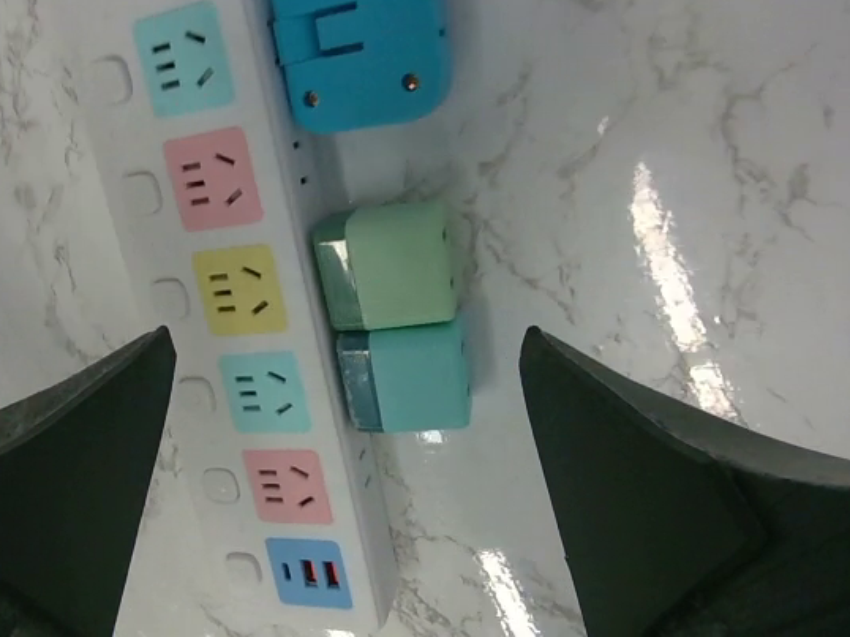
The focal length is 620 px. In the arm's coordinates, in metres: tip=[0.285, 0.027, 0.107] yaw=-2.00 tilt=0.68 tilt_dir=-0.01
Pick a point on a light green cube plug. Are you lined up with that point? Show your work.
Light green cube plug: pixel (387, 266)
Spot straight below the gripper: (409, 271)
Error right in the image ≈ -0.007 m
Error up in the image ≈ 0.001 m
Image right, in the arm's axes = (cos(yaw), sin(yaw)) = (cos(-2.00), sin(-2.00)) = (-0.416, -0.909)
Image up, in the arm's axes = (-sin(yaw), cos(yaw)) = (0.909, -0.416)
Move = error right · image right + error up · image up = -0.007 · (-0.416, -0.909) + 0.001 · (0.909, -0.416) = (0.004, 0.006) m
New position = tip + move = (0.285, 0.027) + (0.004, 0.006) = (0.289, 0.033) m
Distance to move = √(0.004² + 0.006²) = 0.007 m
Lined up (within 0.02 m)? 0.007 < 0.02, so yes
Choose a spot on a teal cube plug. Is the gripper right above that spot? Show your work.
Teal cube plug: pixel (406, 376)
Spot straight below the gripper: (409, 271)
Error right in the image ≈ 0.000 m
Error up in the image ≈ -0.040 m
Image right, in the arm's axes = (cos(yaw), sin(yaw)) = (cos(-2.00), sin(-2.00)) = (-0.416, -0.909)
Image up, in the arm's axes = (-sin(yaw), cos(yaw)) = (0.909, -0.416)
Move = error right · image right + error up · image up = 0.000 · (-0.416, -0.909) + (-0.040) · (0.909, -0.416) = (-0.036, 0.017) m
New position = tip + move = (0.285, 0.027) + (-0.036, 0.017) = (0.249, 0.044) m
Distance to move = √((-0.036)² + 0.017²) = 0.040 m
Lined up (within 0.02 m)? 0.040 ≥ 0.02, so no
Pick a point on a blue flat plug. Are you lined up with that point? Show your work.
Blue flat plug: pixel (356, 21)
Spot straight below the gripper: (409, 271)
Error right in the image ≈ -0.017 m
Error up in the image ≈ 0.081 m
Image right, in the arm's axes = (cos(yaw), sin(yaw)) = (cos(-2.00), sin(-2.00)) = (-0.416, -0.909)
Image up, in the arm's axes = (-sin(yaw), cos(yaw)) = (0.909, -0.416)
Move = error right · image right + error up · image up = -0.017 · (-0.416, -0.909) + 0.081 · (0.909, -0.416) = (0.081, -0.018) m
New position = tip + move = (0.285, 0.027) + (0.081, -0.018) = (0.366, 0.009) m
Distance to move = √(0.081² + (-0.018)²) = 0.083 m
Lined up (within 0.02 m)? 0.083 ≥ 0.02, so no
